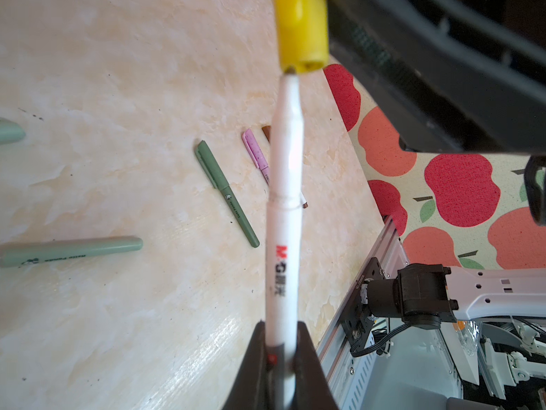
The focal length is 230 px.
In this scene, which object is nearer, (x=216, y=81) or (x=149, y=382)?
(x=149, y=382)

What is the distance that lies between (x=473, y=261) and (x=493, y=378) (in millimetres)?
722

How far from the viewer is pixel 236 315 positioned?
0.863ft

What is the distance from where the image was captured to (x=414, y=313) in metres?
0.363

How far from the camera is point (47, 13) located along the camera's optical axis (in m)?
0.207

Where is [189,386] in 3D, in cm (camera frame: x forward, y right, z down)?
(21.5, -7.4, 15.1)

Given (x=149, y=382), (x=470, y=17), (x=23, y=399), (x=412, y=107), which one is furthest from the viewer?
(x=149, y=382)

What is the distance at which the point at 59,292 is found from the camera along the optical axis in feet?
0.566

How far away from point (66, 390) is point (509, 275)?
19.06 inches

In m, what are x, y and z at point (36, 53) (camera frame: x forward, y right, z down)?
(0.196, -0.195, -0.117)

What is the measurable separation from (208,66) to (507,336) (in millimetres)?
1490

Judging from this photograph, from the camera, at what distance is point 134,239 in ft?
0.678

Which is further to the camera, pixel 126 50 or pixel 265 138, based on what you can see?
pixel 265 138

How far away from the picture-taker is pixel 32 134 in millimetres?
183

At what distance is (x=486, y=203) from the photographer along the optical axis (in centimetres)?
54.5

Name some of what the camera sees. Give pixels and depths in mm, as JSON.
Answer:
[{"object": "yellow cap", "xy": [301, 31], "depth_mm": 49}]

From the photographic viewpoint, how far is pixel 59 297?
172 millimetres

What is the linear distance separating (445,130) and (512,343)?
1460 mm
